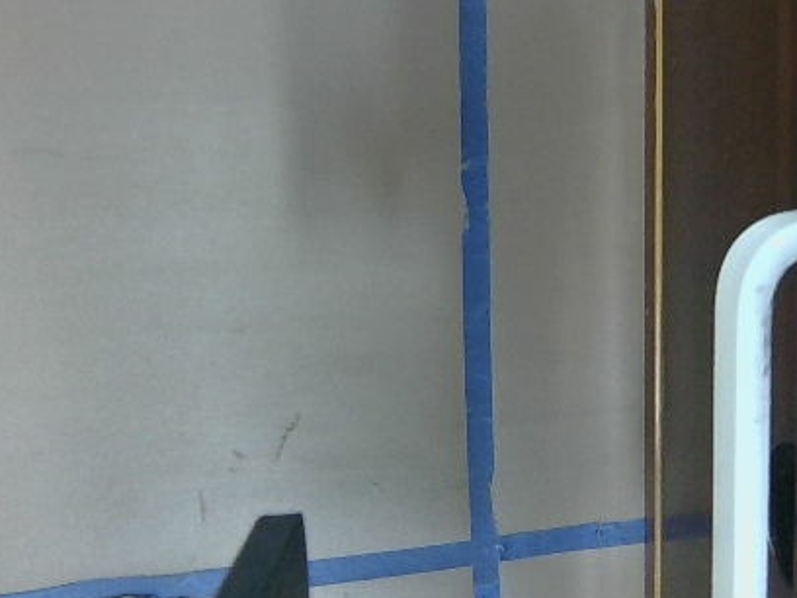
the white handle lateral side: right
the white handle up/down from approach axis (gripper frame) (metres; use signs: + is up): 0.05
